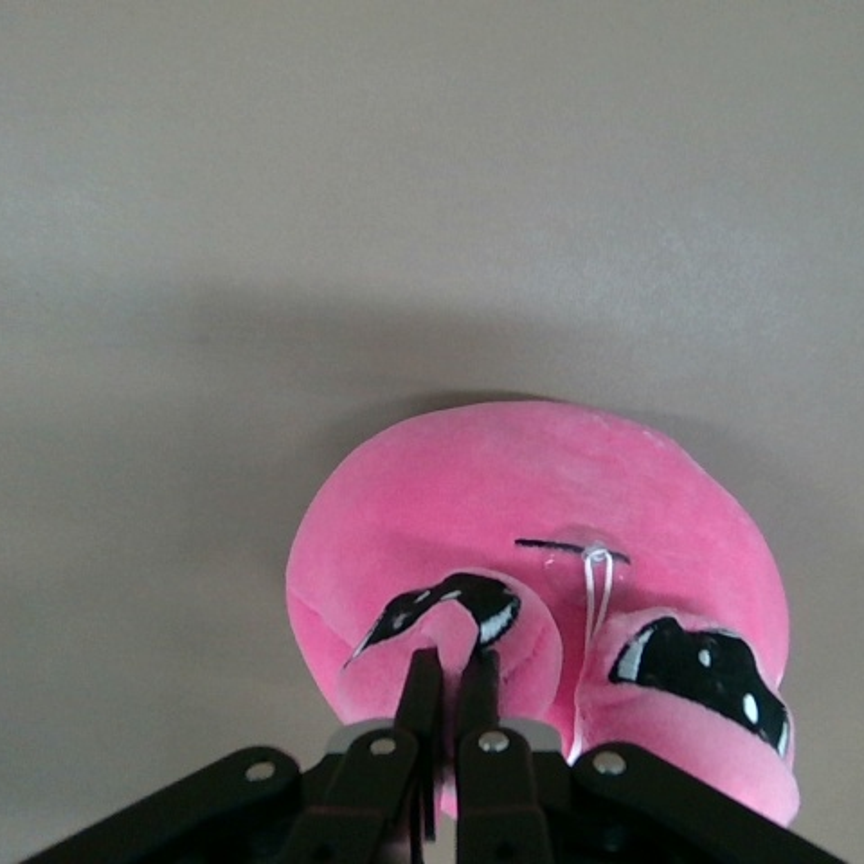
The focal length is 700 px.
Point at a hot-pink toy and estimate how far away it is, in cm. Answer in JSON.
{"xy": [551, 535], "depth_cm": 20.8}
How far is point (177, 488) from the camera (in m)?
0.34
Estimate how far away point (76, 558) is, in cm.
34.3
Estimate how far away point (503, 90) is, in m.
0.30
